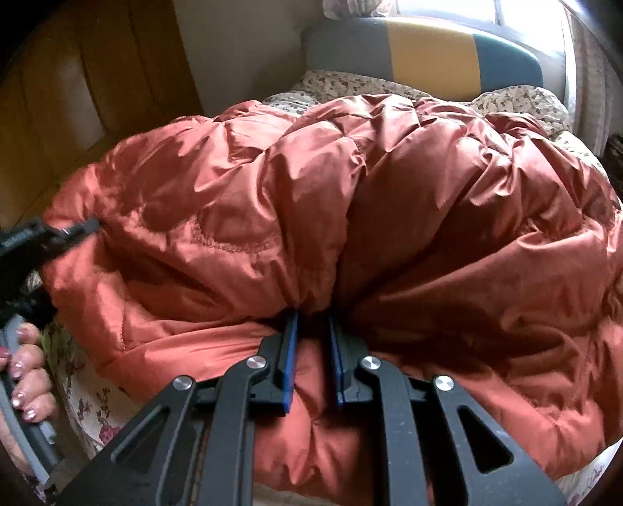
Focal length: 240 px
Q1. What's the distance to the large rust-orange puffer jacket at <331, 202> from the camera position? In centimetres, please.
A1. It's about 9.6 centimeters away.

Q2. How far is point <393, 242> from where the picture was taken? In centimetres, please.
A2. Roughly 9.4 centimeters.

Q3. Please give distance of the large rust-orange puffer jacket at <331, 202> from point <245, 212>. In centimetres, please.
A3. Roughly 3.6 centimeters in a straight line.

